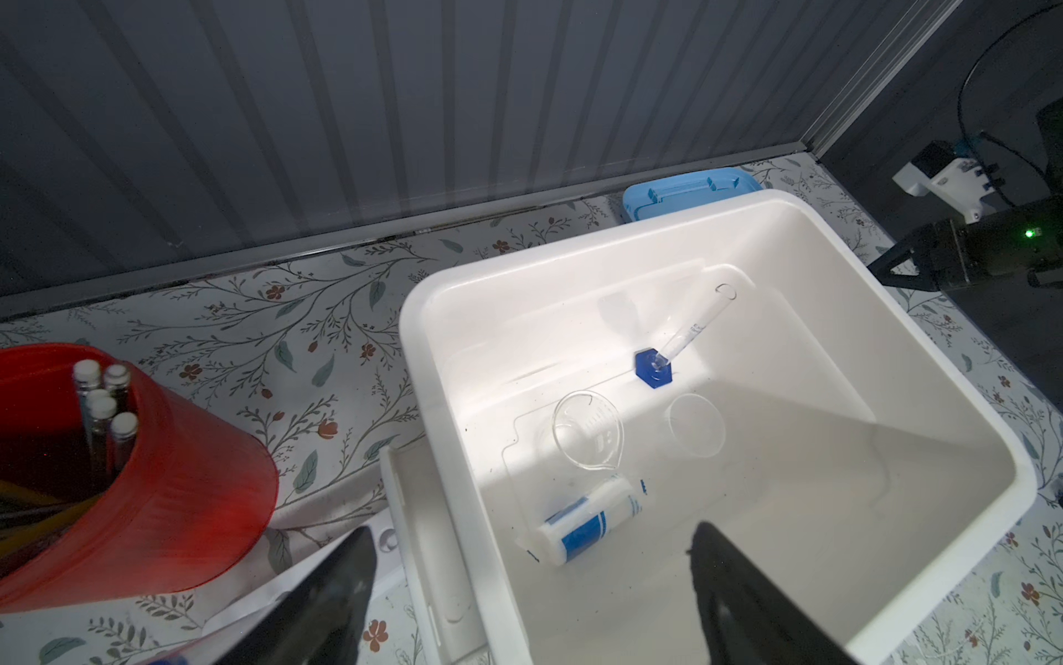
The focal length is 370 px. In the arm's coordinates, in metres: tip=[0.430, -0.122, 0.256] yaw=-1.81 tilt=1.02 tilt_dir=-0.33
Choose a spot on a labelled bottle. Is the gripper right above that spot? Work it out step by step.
Labelled bottle: pixel (587, 523)
Where the gripper would land: (504, 559)
Error right in the picture: about 0.077 m
Error up in the picture: about 0.027 m
Picture right, in the arm's axes = (cos(yaw), sin(yaw)) = (cos(-1.81), sin(-1.81)) = (-0.237, -0.972)
Picture up, in the arm's axes = (-sin(yaw), cos(yaw)) = (0.972, -0.237)
Move = error right * picture right + error up * picture up = 0.077 * (-0.237, -0.972) + 0.027 * (0.972, -0.237) = (0.008, -0.081) m
Target = tip + move = (0.430, -0.122) + (0.008, -0.081) = (0.438, -0.203) m
Length of the move = sqrt(0.008^2 + (-0.081)^2) = 0.081 m
Lined up (within 0.02 m)? 0.081 >= 0.02, so no
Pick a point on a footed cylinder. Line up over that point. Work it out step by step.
Footed cylinder: pixel (662, 359)
Where the gripper would land: (504, 559)
Error right in the picture: about 0.170 m
Error up in the picture: about 0.172 m
Picture right, in the arm's axes = (cos(yaw), sin(yaw)) = (cos(-1.81), sin(-1.81)) = (-0.237, -0.972)
Picture up, in the arm's axes = (-sin(yaw), cos(yaw)) = (0.972, -0.237)
Move = error right * picture right + error up * picture up = 0.170 * (-0.237, -0.972) + 0.172 * (0.972, -0.237) = (0.127, -0.206) m
Target = tip + move = (0.430, -0.122) + (0.127, -0.206) = (0.557, -0.328) m
Length of the move = sqrt(0.127^2 + (-0.206)^2) = 0.242 m
Already lined up (within 0.02 m)? 0.242 >= 0.02, so no
